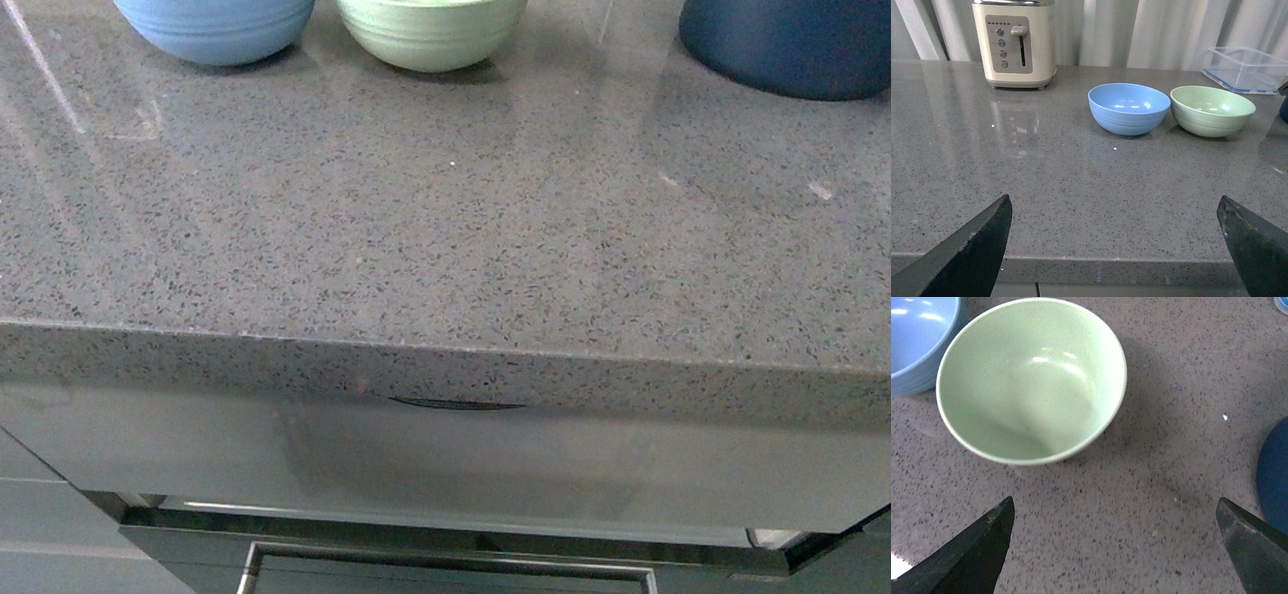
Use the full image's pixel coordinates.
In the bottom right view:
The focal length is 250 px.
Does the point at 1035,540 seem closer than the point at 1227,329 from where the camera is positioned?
Yes

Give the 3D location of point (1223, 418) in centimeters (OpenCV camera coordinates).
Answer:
(11.8, -2.7, 21.7)

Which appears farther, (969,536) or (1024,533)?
(1024,533)

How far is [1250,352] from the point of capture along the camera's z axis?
0.775 feet

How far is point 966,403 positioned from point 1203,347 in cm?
22.0

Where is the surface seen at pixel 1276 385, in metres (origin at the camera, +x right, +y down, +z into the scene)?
(0.172, -0.058, 0.225)

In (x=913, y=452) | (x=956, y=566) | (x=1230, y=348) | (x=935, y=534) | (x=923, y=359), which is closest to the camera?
(x=956, y=566)

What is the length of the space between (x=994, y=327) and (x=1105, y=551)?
7.67 inches

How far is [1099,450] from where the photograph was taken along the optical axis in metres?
0.21

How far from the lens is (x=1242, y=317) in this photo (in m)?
0.25

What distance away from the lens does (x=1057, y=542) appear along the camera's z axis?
0.19 metres

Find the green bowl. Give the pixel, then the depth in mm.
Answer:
(1030,378), 230 mm

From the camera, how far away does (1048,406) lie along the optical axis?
0.735ft

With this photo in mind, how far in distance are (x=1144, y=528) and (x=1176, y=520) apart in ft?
0.09

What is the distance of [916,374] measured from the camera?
17.9cm

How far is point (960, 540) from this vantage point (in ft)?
0.24

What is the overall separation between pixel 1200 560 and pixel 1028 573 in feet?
0.42

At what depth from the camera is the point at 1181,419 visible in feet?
0.71
